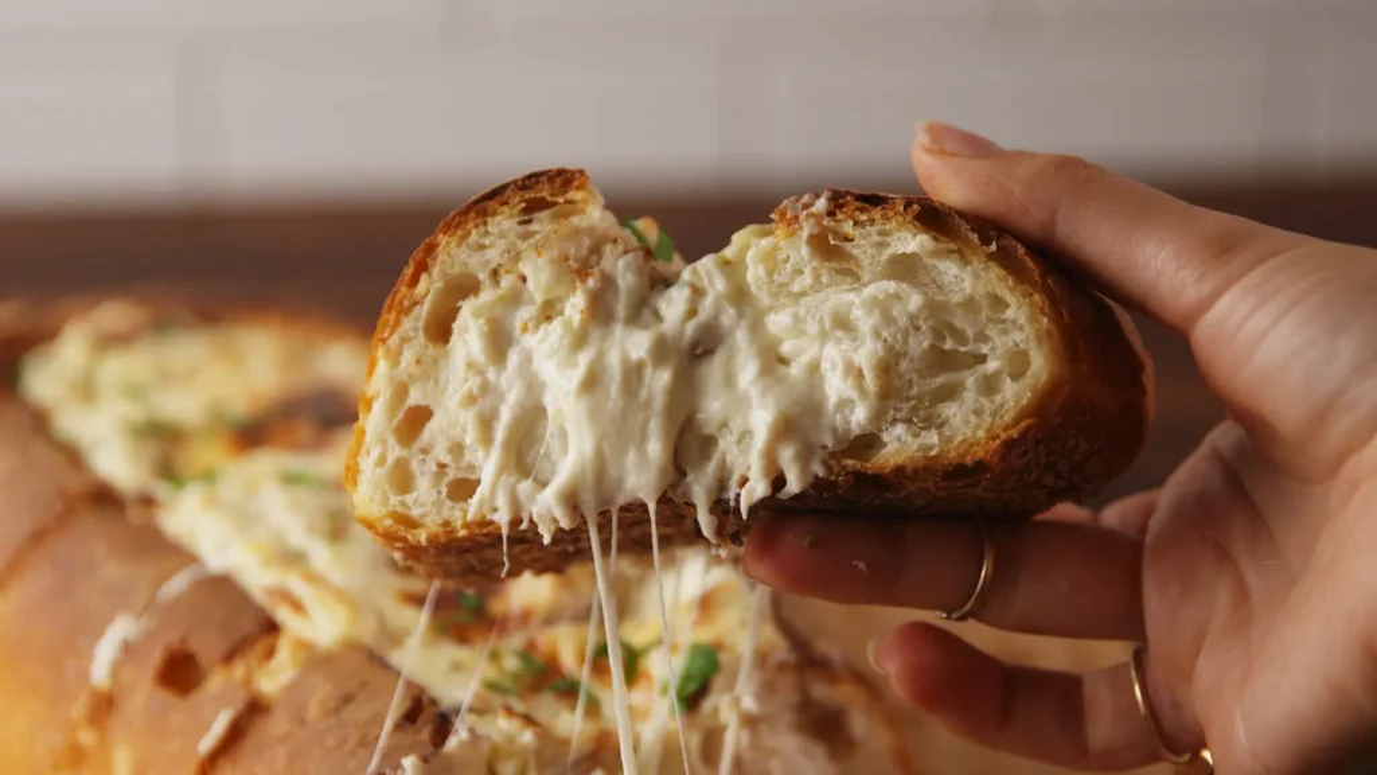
Whats the length of the bread slice at (726, 380)
I need it in cm.
13.0
